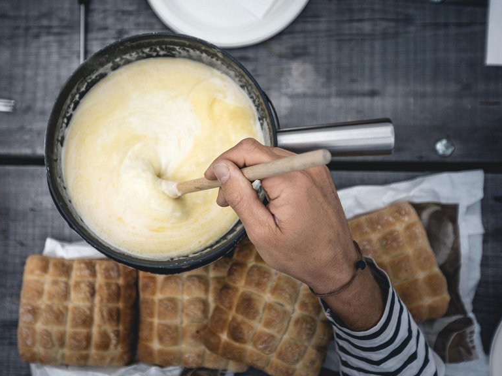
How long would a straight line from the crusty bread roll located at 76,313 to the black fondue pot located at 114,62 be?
Approximately 0.309 meters.

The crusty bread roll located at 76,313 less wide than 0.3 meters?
Yep.

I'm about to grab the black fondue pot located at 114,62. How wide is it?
Approximately 0.229 meters.

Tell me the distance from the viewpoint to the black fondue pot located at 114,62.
Approximately 0.534 meters.

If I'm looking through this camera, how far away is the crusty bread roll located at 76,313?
Approximately 0.637 meters.

